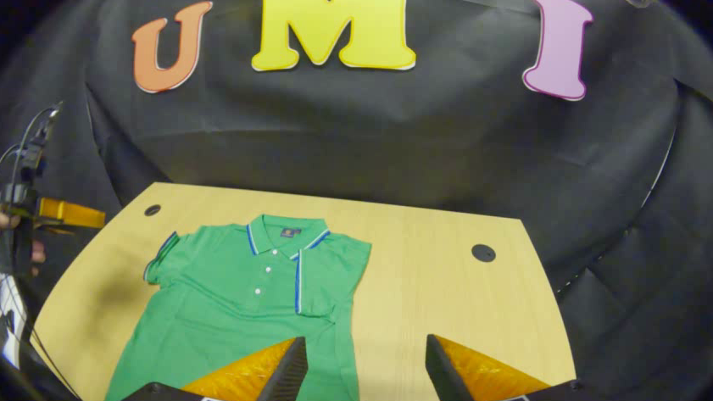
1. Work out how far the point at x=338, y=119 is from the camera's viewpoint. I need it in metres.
Maybe 0.545 m.
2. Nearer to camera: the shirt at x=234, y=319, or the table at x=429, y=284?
That's the shirt.
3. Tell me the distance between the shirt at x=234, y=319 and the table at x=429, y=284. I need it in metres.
The distance is about 0.325 m.
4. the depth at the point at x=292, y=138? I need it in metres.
0.595 m from the camera.
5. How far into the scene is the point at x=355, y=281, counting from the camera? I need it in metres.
Depth: 0.429 m.
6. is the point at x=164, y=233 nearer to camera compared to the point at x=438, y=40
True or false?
False.
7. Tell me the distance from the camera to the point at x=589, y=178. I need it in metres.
It's about 0.464 m away.
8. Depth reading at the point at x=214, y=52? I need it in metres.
It's about 0.486 m away.
